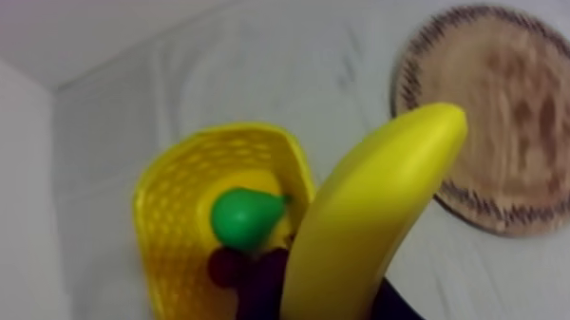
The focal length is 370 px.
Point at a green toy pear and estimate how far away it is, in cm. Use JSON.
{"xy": [248, 210], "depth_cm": 38.5}
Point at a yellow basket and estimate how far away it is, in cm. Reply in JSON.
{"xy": [241, 154], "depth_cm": 39.7}
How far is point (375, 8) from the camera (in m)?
0.481
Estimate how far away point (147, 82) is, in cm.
51.4
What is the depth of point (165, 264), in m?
0.349
